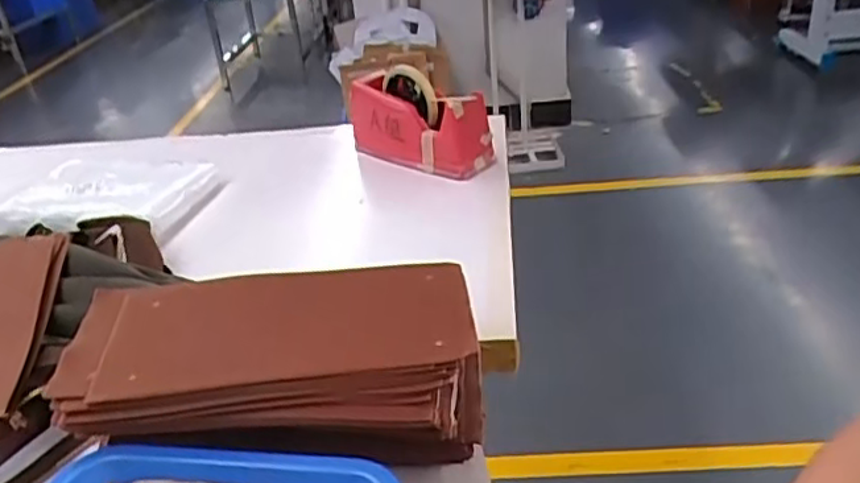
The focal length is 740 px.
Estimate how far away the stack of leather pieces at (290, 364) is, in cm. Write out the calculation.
Endpoints: (56, 367), (480, 367)
Actual size ≈ 30.6 cm
Size in pixels = 480 − 56 = 424 px
Depth = focal length × actual size ÷ size in pixels = 740 × 30.6 ÷ 424 = 53.4 cm
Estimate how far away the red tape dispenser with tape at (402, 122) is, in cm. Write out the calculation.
Endpoints: (350, 101), (492, 140)
Actual size ≈ 19.2 cm
Size in pixels = √((492 − 350)² + (140 − 101)²) = 147 px
Depth = focal length × actual size ÷ size in pixels = 740 × 19.2 ÷ 147 = 96.7 cm
